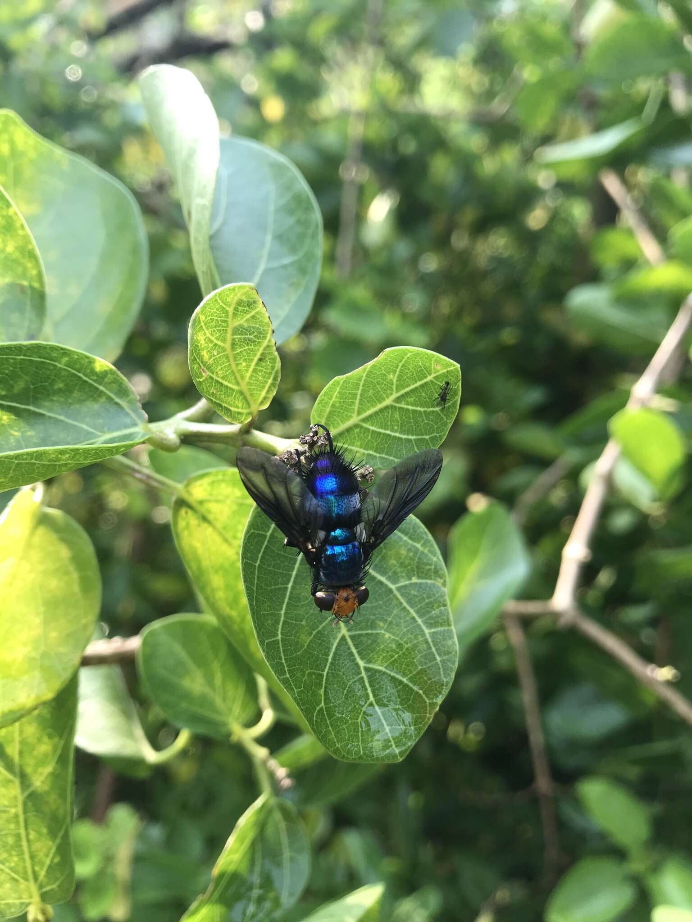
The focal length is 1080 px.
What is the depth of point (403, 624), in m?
0.101
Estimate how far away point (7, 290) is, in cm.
10.8
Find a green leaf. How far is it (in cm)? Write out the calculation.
Position in the image: (361, 651)
Endpoints: (254, 511), (424, 728)
Span in the image = √((424 - 254)² + (728 - 511)²) = 276 px
Real span ≈ 2.6 cm
Depth = focal length · real span / span in the image = 1080 · 2.6 / 276 = 10.2 cm
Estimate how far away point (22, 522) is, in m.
0.110
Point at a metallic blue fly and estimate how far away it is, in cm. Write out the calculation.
Position in the image: (335, 510)
Endpoints: (239, 456), (387, 535)
Span in the image = √((387 - 239)² + (535 - 456)²) = 168 px
Real span ≈ 1.6 cm
Depth = focal length · real span / span in the image = 1080 · 1.6 / 168 = 10.3 cm
